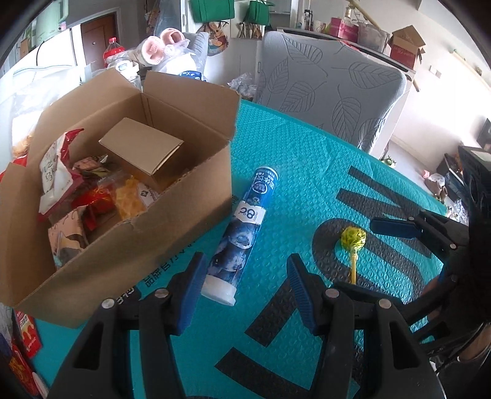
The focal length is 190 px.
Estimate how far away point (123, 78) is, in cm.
24.8
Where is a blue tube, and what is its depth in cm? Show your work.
Location: (245, 221)
Opposite edges: (226, 228), (255, 238)
Span in pixels = sqrt((255 - 226)^2 + (238 - 228)^2) = 31 px
Physical span: about 2.6 cm
Distance from the camera = focal length * physical span / span in pixels = 190 * 2.6 / 31 = 15.9 cm
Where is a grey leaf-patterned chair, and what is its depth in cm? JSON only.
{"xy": [331, 89], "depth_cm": 40.2}
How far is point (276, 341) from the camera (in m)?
0.12
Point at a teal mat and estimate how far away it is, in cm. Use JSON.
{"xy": [307, 172], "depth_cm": 24.4}
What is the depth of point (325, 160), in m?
0.26
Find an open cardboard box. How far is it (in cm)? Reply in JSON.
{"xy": [123, 245], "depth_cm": 10.1}
